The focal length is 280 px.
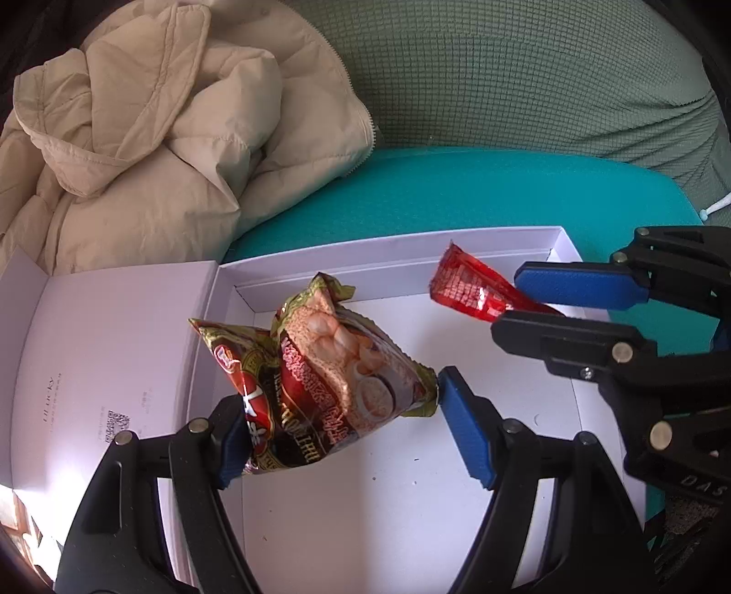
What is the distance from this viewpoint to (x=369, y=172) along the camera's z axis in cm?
28.4

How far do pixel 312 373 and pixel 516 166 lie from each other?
1.047 feet

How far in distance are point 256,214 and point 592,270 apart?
0.25 meters

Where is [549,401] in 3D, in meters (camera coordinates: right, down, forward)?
(0.122, 0.068, 0.137)

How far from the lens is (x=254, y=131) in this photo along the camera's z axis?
0.19m

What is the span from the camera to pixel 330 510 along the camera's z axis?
12.5 centimetres

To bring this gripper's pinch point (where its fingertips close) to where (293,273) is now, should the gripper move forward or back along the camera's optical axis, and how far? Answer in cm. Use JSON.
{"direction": "forward", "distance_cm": 4.1}

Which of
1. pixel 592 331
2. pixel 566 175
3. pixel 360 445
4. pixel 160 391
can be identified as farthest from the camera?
pixel 566 175

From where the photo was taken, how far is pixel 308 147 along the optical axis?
237 mm

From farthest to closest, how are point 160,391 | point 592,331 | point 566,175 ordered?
point 566,175 > point 160,391 > point 592,331

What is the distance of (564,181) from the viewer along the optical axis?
0.24 metres

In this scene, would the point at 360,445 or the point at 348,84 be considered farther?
the point at 348,84

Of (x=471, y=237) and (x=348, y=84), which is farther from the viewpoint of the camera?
(x=348, y=84)

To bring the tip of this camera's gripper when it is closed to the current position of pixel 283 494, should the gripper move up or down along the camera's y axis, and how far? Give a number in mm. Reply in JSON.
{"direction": "down", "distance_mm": 85}

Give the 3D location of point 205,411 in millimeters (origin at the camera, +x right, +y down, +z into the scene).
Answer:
(-79, 62, 123)

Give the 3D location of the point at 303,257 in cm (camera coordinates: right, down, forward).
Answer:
(-3.1, -2.1, 16.1)

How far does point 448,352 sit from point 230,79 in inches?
10.95

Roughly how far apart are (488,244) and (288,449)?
5.92 inches

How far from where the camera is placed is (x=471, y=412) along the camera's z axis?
8.0 centimetres

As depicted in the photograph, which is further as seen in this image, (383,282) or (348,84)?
(348,84)

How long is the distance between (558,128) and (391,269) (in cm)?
33.3

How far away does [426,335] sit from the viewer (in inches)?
6.93

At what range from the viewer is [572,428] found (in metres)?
0.12

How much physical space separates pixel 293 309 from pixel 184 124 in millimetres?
217

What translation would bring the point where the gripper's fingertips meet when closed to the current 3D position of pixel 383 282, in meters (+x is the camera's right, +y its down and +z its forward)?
(0.017, -0.042, 0.049)

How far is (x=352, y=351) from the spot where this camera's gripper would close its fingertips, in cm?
4.8

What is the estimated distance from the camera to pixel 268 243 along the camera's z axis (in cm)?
24.6
